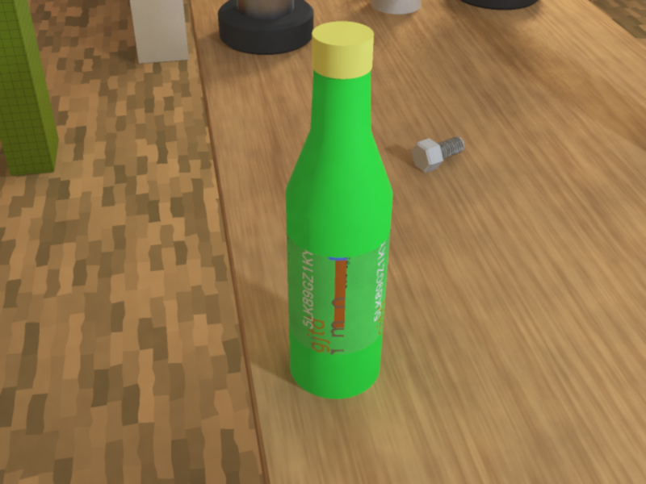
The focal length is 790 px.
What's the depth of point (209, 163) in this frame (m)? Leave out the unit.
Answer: 1.889
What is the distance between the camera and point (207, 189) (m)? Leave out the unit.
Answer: 1.798
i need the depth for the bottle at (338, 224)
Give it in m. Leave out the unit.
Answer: 0.418
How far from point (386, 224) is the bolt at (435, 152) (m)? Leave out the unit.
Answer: 0.283
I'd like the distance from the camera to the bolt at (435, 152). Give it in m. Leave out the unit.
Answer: 0.703
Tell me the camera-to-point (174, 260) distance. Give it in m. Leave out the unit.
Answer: 1.593
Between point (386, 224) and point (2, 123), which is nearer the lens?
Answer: point (386, 224)
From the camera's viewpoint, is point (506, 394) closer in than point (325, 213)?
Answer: no
